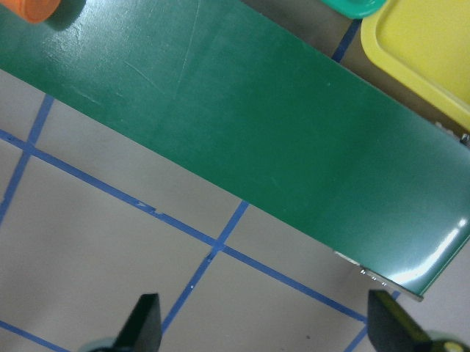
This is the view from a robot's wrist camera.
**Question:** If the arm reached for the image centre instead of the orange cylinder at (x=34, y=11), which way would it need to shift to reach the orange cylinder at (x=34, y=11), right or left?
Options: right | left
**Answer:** left

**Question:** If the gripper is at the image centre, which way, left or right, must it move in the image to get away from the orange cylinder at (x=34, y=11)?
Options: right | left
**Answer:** right

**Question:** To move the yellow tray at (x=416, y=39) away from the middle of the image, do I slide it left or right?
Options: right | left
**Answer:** right

